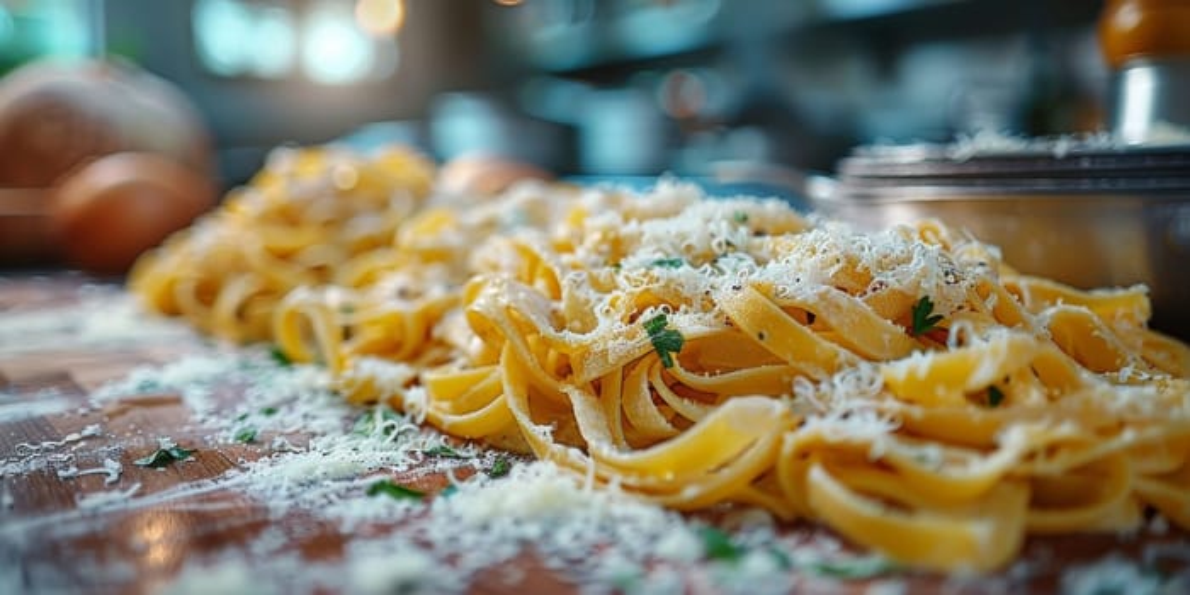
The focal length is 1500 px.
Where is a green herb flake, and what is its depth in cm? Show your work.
Location: (854, 568)
Endpoints: (806, 568), (896, 566)
Span in pixels = √((896 − 806)² + (568 − 566)²) = 90 px
Actual span ≈ 1.5 cm
Depth = focal length × actual span ÷ span in pixels = 1500 × 1.5 ÷ 90 = 25.0 cm
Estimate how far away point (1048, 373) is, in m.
0.274
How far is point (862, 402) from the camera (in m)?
0.269
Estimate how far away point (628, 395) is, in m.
0.294
